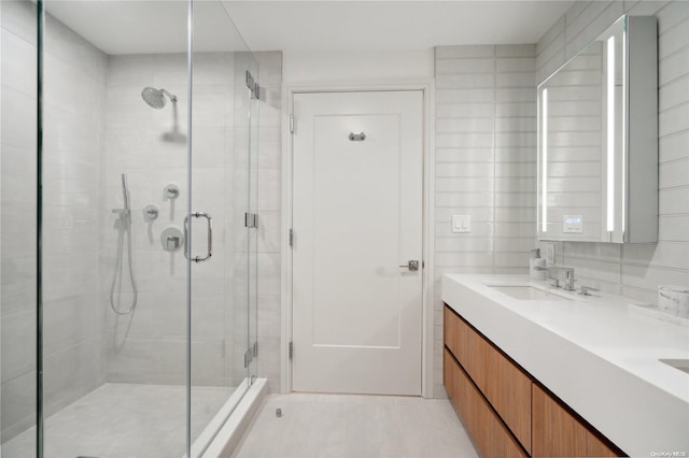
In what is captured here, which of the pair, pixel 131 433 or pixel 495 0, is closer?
pixel 131 433

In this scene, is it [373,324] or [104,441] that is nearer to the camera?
[104,441]

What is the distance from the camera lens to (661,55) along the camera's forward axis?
136 centimetres

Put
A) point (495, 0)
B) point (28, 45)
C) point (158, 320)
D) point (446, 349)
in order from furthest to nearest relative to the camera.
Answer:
point (446, 349), point (495, 0), point (158, 320), point (28, 45)

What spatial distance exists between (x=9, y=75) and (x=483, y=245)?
2353 mm

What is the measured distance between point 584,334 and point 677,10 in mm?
1265

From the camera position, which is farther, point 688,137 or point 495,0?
point 495,0

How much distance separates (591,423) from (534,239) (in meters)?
1.65

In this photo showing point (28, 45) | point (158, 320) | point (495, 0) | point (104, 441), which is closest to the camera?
point (28, 45)

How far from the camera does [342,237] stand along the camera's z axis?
7.93ft

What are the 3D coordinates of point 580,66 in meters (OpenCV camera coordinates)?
(1.14, -0.78, 1.69)

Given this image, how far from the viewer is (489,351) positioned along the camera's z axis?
1513 mm

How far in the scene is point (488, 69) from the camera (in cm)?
232

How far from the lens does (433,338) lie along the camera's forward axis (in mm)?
2359

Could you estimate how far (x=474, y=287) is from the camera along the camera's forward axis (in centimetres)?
176

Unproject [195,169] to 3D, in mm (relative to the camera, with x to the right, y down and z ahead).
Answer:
(-648, -260, 1530)

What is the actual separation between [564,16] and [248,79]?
187cm

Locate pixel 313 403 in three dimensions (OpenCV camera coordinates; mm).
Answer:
(-199, 1133, 2279)

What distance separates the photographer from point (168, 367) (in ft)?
4.50

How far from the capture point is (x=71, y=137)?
3.39ft

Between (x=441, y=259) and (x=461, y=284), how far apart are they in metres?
0.46

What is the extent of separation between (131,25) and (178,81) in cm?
25

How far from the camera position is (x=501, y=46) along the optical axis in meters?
2.32
